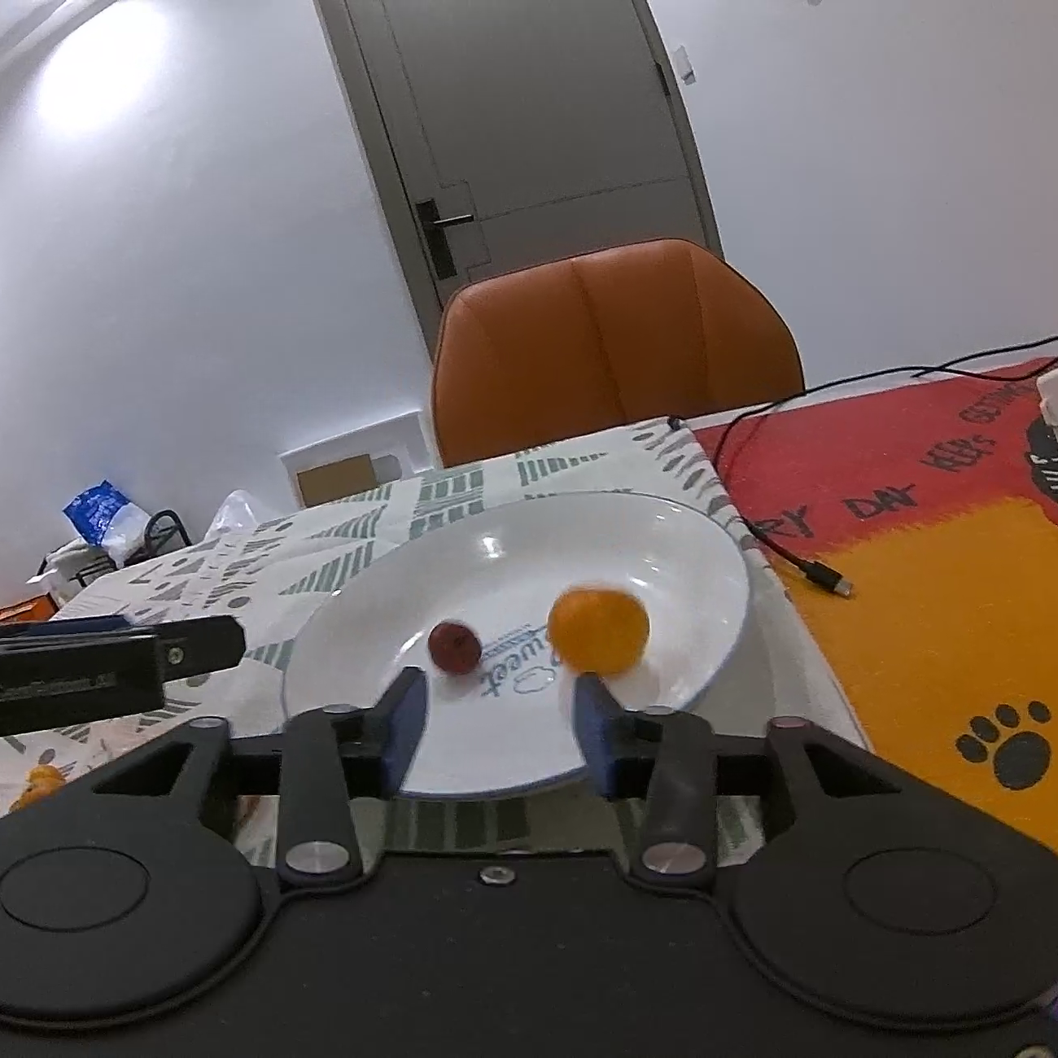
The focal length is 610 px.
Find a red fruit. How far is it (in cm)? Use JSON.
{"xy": [455, 648], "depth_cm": 27.2}
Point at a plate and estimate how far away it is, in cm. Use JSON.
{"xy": [491, 570], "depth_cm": 33.1}
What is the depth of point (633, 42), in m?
1.243
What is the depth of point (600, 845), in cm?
18.2
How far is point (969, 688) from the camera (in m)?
0.180
